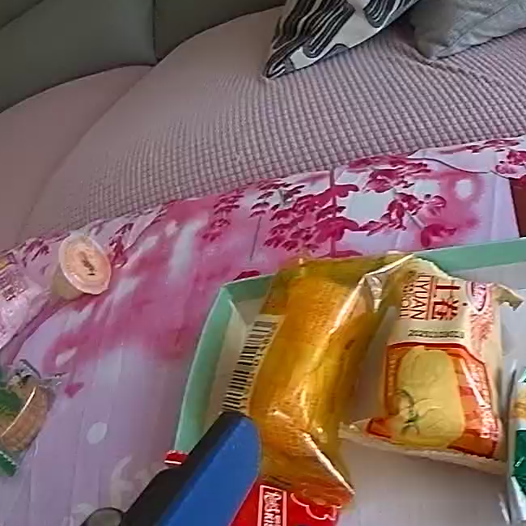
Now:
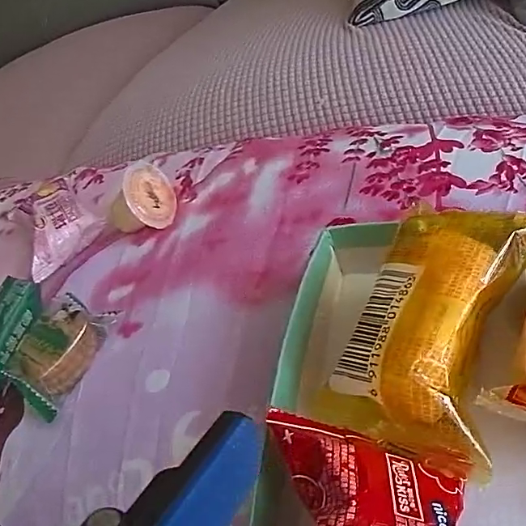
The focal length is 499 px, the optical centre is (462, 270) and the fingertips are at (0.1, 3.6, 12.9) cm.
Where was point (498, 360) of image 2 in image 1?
[369, 395]
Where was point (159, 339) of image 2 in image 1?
[97, 396]
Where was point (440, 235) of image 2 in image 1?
[301, 284]
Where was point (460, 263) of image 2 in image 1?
[315, 310]
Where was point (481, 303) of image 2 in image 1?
[340, 345]
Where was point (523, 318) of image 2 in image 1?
[384, 354]
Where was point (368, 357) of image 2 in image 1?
[240, 401]
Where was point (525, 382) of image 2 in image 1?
[382, 415]
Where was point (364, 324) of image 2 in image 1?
[238, 371]
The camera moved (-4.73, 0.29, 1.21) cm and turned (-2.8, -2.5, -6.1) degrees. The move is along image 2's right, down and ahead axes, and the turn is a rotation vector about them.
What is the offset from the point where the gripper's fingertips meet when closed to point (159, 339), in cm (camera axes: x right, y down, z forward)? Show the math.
Same point in image 1: (97, 396)
Lens distortion: too large to triangulate
Depth: about 22.2 cm
Right of the camera: about -15.6 cm
Down from the camera: about 3.5 cm
Offset = (right, down, depth) - fingertips = (-15.6, 3.5, 22.2) - (0.1, 3.6, 12.9) = (-15.7, -0.1, 9.3) cm
Would closing now pinch that exact spot? no
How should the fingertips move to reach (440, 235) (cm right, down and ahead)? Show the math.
Same point in image 1: (301, 284)
Lens distortion: small
With the camera's turn undone = (301, 284) rotated by (2.8, 2.5, 6.1) degrees = (325, 244)
Shift in x = 325 - 440 = -115 px
Pixels from centre = 325 - 462 = -137 px
Depth = (focal length * move right - pixels from centre * move ahead) / shift = (499 * (-4.73) - (-137) * 1.21) / (-115) = (-2360.27 - (-165.77)) / (-115) = -2194.5 / (-115) = 19.1 cm
Right of the camera = (x - centre x) * depth / focal length = (440 - 462) * 19.1 / 499 = -0.8 cm
Down from the camera = (y - centre y) * depth / focal length = (235 - 270) * 19.1 / 499 = -1.3 cm
Offset = (right, down, depth) - fingertips = (-0.8, -1.3, 19.1) - (0.1, 3.6, 12.9) = (-0.9, -4.9, 6.2) cm
Would closing now pinch that exact spot? no
